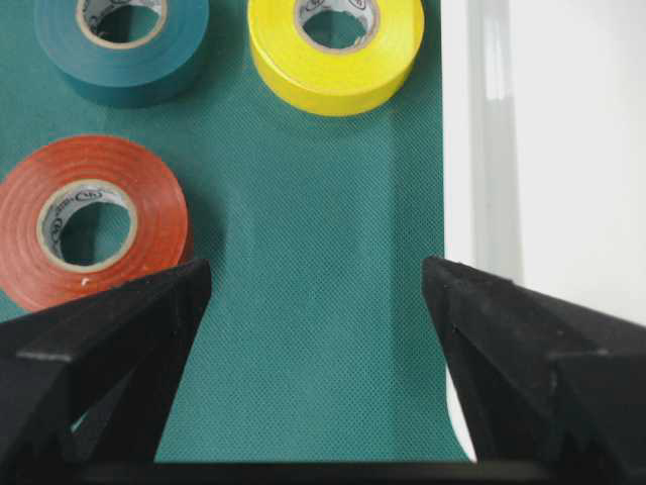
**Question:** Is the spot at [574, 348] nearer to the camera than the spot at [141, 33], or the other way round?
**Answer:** the spot at [574, 348]

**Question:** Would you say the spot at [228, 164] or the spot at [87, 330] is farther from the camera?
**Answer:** the spot at [228, 164]

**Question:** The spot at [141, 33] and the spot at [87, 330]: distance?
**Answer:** about 22.2 cm

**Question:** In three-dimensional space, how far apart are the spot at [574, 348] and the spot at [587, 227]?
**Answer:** about 19.7 cm

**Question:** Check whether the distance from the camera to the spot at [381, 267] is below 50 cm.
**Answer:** yes

